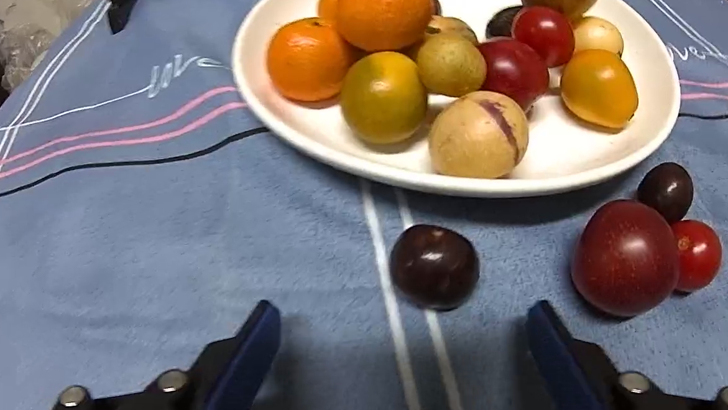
(1) Is the dark plum at pixel (433, 267) too wide to grasp if the fingers open to 1 cm?
Solution: yes
(2) How do I get the big red plum at pixel (625, 257) to the location of the dark plum at pixel (433, 267)? Answer in camera directions: left/right, up/down, forward/back. [cm]
Solution: left by 6.2 / down by 0.3 / forward by 1.6
(3) Toward the red tomato at pixel (696, 255), how far does the dark plum at pixel (433, 267) need to go in each camera direction: left/right, up/down, forward/back? [cm]
Solution: right by 10.3 / up by 0.1 / back by 1.0
